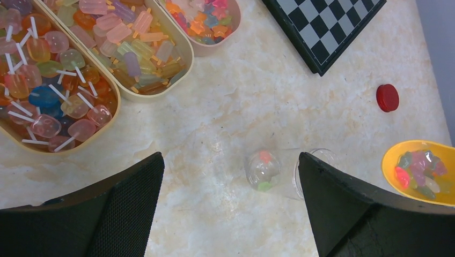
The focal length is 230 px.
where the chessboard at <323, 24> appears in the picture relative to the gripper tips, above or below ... Above
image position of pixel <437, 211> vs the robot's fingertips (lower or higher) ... Lower
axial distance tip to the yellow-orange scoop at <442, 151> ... 0.051 m
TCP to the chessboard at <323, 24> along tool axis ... 0.349 m
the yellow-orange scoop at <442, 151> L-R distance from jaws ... Right: 0.214 m
